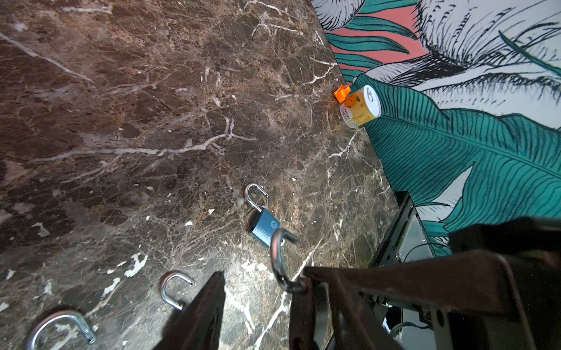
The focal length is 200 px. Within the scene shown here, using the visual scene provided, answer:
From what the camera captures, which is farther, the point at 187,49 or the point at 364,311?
the point at 187,49

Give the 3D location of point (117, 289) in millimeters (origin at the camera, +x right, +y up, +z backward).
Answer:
(-142, -102, -177)

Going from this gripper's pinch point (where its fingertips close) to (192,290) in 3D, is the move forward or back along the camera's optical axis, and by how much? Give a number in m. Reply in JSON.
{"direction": "forward", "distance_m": 0.118}

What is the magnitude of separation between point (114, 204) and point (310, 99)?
0.37 m

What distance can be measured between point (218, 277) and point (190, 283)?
0.15 metres

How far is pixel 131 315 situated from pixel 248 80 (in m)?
0.31

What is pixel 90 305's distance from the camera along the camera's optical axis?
0.17 metres

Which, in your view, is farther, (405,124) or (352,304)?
(405,124)

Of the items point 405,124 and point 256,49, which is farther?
point 405,124

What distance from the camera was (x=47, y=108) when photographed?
0.18 metres

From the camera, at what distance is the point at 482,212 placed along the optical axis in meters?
0.50

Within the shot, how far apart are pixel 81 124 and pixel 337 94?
0.45 meters

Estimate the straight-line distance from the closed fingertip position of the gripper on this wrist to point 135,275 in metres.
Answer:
0.17

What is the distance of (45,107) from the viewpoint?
0.18 metres

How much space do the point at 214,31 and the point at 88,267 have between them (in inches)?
12.60

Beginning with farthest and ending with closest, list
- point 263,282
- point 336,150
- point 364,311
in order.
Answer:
point 336,150, point 263,282, point 364,311

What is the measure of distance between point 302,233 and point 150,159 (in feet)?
0.78

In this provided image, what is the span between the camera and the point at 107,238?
0.594 ft

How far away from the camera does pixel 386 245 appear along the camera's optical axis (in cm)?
45.2

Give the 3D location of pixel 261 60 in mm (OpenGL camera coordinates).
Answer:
(-24, 184, -357)

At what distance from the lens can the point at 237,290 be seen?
0.788ft

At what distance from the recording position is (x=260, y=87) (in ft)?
1.12

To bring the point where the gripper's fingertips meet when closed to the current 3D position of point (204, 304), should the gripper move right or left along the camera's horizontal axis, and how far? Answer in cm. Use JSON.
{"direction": "left", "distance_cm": 2.5}

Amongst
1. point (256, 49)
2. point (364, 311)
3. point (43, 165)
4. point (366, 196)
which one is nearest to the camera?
point (364, 311)

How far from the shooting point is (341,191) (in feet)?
1.35

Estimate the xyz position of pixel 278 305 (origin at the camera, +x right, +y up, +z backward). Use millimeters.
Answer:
(5, -174, -267)

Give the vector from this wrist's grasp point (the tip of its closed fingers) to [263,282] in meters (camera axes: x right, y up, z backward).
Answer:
(-0.014, -0.091, -0.167)
